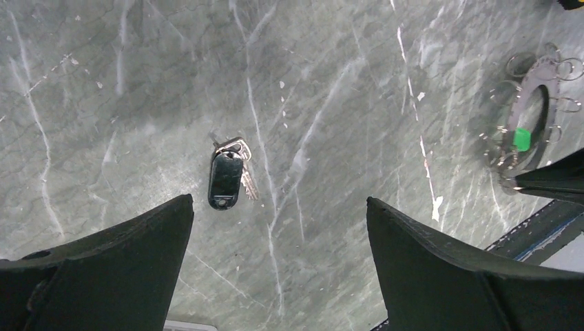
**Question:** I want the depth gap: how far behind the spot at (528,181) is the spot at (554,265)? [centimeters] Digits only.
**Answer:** 22.5

